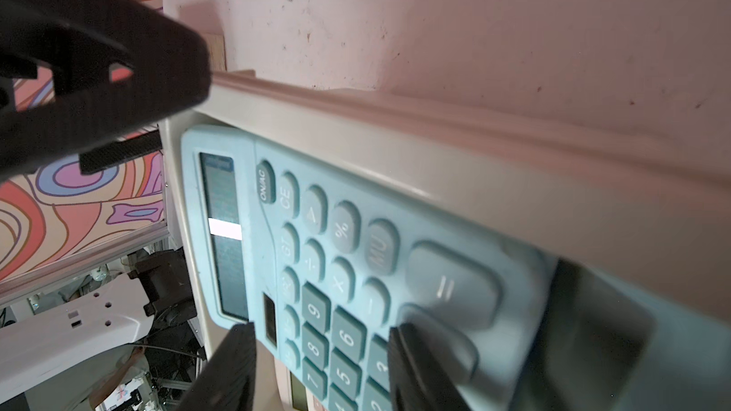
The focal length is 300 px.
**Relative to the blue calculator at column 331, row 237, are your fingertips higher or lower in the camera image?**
lower

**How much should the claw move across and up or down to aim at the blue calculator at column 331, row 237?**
right 0 millimetres / up 22 millimetres

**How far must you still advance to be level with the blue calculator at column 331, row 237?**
about 21 millimetres

